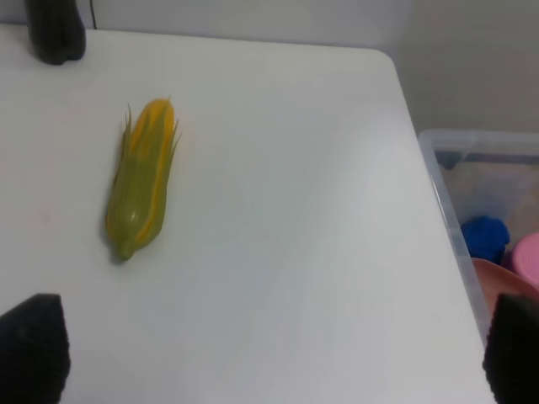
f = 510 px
> Can you tell whether the corn cob seen at (141, 178) is broader than 8 centimetres? (Y/N)
N
> Give the depth of the corn cob seen at (141, 178) relative to the camera. A rough figure will do. Say it as you would aloud.
Forty-six centimetres
